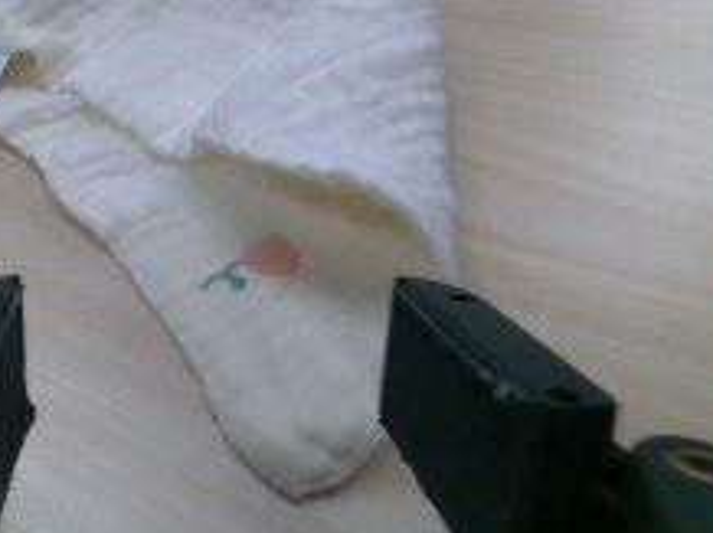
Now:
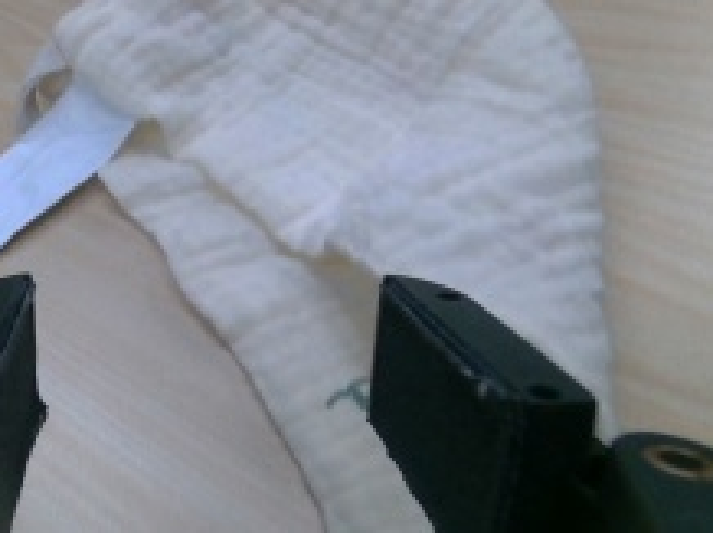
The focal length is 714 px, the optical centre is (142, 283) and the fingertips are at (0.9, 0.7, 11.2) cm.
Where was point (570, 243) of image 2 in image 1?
[414, 117]
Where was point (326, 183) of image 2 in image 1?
[196, 98]
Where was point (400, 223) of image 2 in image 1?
[257, 107]
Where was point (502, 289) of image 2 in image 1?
[351, 152]
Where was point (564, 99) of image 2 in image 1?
out of view
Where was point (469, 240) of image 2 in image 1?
[321, 116]
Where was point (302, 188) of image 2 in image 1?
[174, 102]
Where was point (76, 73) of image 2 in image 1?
out of view
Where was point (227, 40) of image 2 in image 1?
out of view
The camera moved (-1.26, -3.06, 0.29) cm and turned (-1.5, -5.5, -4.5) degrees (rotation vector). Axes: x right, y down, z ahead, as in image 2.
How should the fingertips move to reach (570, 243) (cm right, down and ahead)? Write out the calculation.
In image 1: (414, 117)
Lens distortion: small
With the camera's turn undone = (414, 117) rotated by (1.5, 5.5, 4.5) degrees = (512, 115)
Shift in y = 115 - 243 = -128 px
Pixels from centre = 115 - 283 = -168 px
Depth = (focal length * move down - pixels from centre * move ahead) / shift = (714 * (-3.06) - (-168) * 0.29) / (-128) = (-2184.84 - (-48.72)) / (-128) = -2136.12 / (-128) = 16.7 cm
Right of the camera = (x - centre x) * depth / focal length = (570 - 142) * 16.7 / 714 = 10.0 cm
Down from the camera = (y - centre y) * depth / focal length = (243 - 283) * 16.7 / 714 = -0.9 cm
From the fingertips = (right, down, depth) - fingertips = (10.0, -0.9, 16.7) - (0.9, 0.7, 11.2) = (9.1, -1.6, 5.5) cm
Would the fingertips close on that exact spot? no
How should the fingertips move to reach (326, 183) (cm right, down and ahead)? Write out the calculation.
In image 1: (196, 98)
Lens distortion: small
With the camera's turn undone = (196, 98) rotated by (1.5, 5.5, 4.5) degrees = (282, 83)
Shift in y = 83 - 183 = -100 px
Pixels from centre = 83 - 283 = -200 px
Depth = (focal length * move down - pixels from centre * move ahead) / shift = (714 * (-3.06) - (-200) * 0.29) / (-100) = (-2184.84 - (-58)) / (-100) = -2126.84 / (-100) = 21.3 cm
Right of the camera = (x - centre x) * depth / focal length = (326 - 142) * 21.3 / 714 = 5.5 cm
Down from the camera = (y - centre y) * depth / focal length = (183 - 283) * 21.3 / 714 = -3.0 cm
From the fingertips = (right, down, depth) - fingertips = (5.5, -3.0, 21.3) - (0.9, 0.7, 11.2) = (4.6, -3.7, 10.1) cm
Would the fingertips close on that exact spot? no
